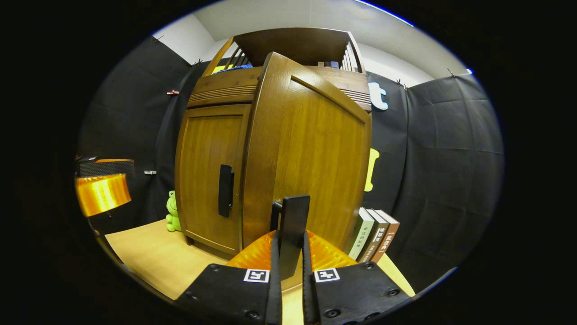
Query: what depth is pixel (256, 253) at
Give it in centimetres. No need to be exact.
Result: About 9 cm.
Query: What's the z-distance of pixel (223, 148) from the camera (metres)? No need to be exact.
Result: About 0.35 m.
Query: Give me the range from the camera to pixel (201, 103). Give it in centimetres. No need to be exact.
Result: About 36 cm.
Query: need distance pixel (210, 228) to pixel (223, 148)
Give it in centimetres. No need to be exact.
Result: About 29 cm.
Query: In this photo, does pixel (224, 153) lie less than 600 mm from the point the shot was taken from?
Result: Yes.
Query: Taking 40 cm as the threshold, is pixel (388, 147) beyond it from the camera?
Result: Yes.
